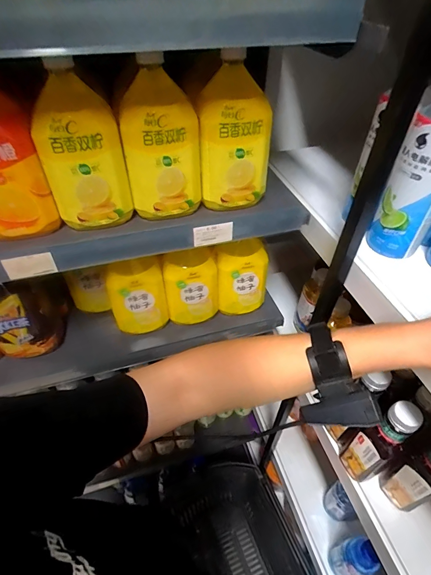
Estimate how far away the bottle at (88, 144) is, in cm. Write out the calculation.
Edges: (50, 57), (107, 226)
Actual size ≈ 21.6 cm
Apparent size = √((107 - 50)² + (226 - 57)²) = 178 px
Focal length ≈ 330 px
Distance = focal length · actual size / apparent size = 330 · 21.6 / 178 = 40.0 cm
